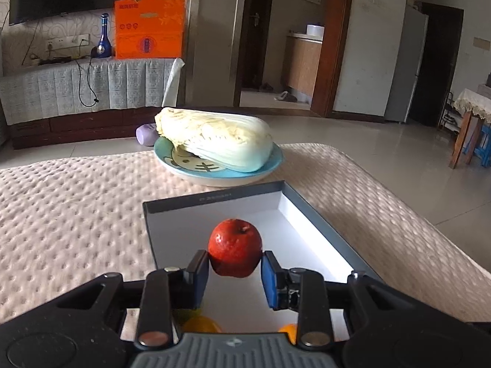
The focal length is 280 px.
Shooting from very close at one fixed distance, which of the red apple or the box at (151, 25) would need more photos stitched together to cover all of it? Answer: the box
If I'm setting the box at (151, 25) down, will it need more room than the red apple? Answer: yes
